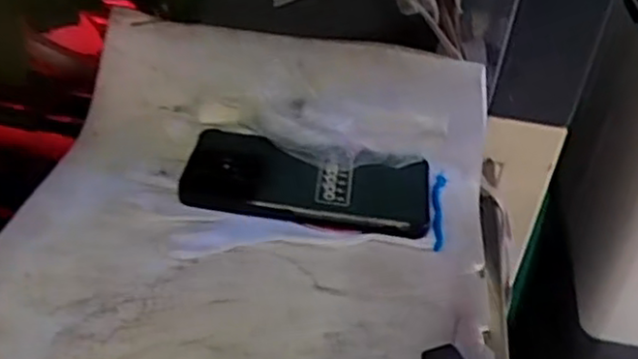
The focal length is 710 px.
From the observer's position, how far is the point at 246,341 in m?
0.38

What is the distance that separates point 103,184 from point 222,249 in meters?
0.10

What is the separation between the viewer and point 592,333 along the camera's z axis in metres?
0.77

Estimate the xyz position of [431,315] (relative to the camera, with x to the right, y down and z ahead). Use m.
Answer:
(0.066, 0.080, 0.416)

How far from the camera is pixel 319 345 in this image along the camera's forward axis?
1.272 feet

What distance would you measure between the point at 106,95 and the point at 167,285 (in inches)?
7.89

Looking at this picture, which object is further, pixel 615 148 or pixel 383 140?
pixel 615 148

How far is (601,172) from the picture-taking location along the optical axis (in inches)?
28.89

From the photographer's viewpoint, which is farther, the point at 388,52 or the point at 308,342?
the point at 388,52

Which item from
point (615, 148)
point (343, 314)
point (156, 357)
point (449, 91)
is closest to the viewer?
point (156, 357)

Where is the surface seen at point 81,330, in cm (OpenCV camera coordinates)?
(-12.6, 8.0, 37.3)

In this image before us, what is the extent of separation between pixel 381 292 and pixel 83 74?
1.269 feet

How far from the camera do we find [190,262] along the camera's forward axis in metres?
0.42

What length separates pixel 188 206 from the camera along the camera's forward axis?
0.46 meters

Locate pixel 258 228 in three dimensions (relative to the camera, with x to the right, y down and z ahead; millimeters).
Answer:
(-39, 32, 455)

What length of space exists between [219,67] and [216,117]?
4.1 cm

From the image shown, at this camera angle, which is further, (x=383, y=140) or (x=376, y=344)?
(x=383, y=140)

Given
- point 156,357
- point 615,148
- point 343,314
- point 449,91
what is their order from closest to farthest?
1. point 156,357
2. point 343,314
3. point 449,91
4. point 615,148

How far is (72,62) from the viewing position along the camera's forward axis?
66.1 centimetres

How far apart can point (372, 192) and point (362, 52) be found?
116mm

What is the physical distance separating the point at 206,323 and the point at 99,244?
0.302 feet

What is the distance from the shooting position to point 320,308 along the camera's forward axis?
41.1 centimetres

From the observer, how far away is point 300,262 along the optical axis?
17.23 inches
